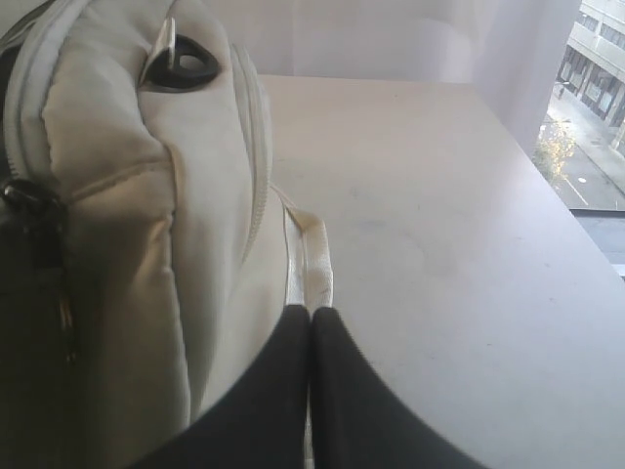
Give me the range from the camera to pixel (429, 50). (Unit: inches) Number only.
29.3
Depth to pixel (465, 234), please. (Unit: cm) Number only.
41.3
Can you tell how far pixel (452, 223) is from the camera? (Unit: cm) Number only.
42.5
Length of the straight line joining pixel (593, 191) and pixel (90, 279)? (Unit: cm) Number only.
197.7
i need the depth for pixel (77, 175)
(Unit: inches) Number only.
5.4
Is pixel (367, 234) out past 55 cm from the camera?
No.
